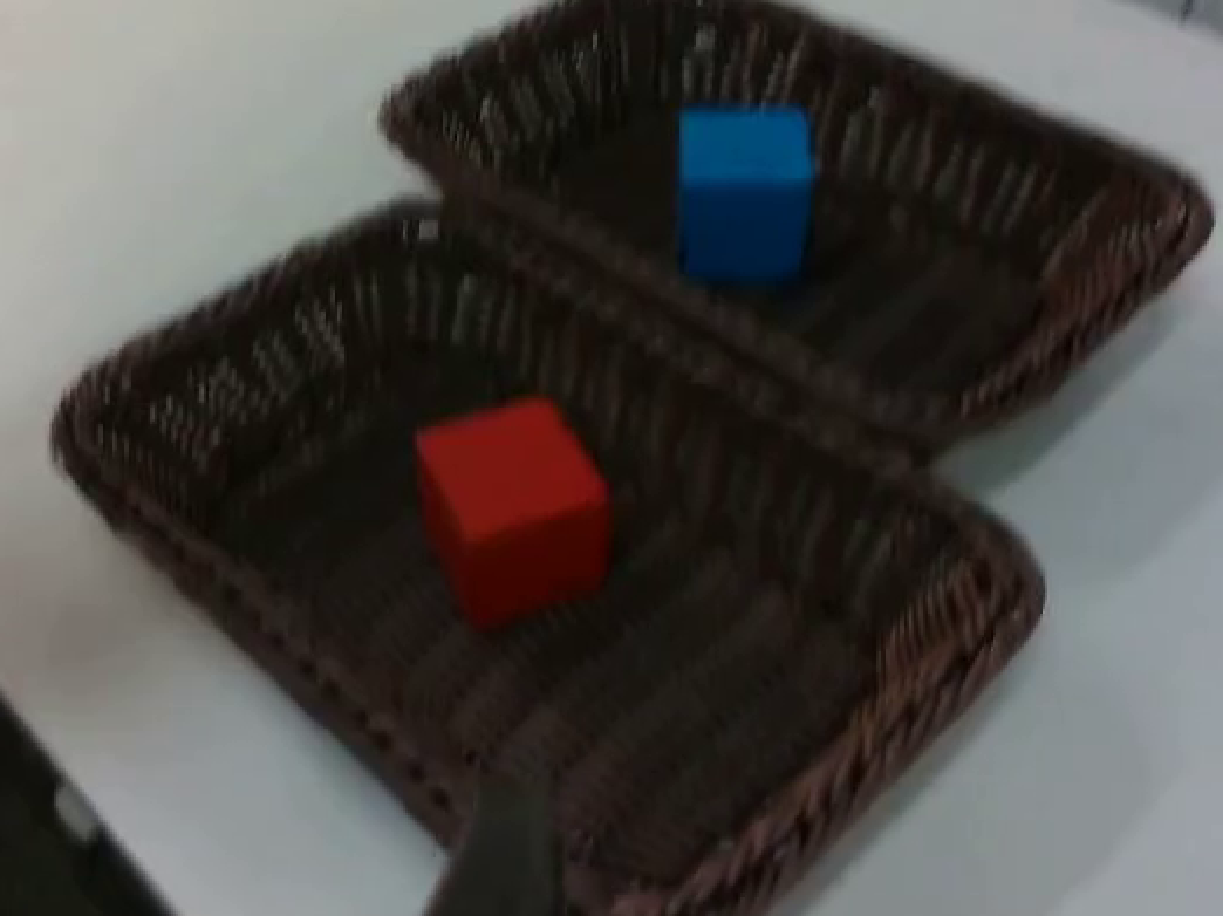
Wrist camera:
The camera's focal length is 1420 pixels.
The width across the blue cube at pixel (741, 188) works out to 2.0 in.
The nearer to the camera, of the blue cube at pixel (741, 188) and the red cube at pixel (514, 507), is the red cube.
